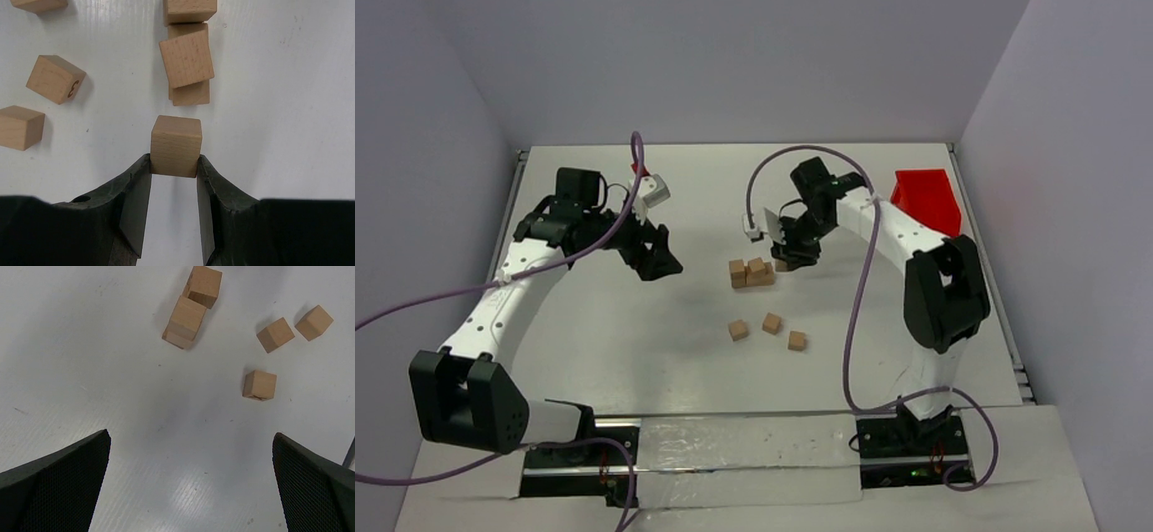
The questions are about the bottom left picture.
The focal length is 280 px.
For the fingers to line up with the tower seen at <187, 319>, the hand should shift 1 cm to the left.
The remaining forward travel before the fingers are even with the tower seen at <187, 319> is 16 cm.
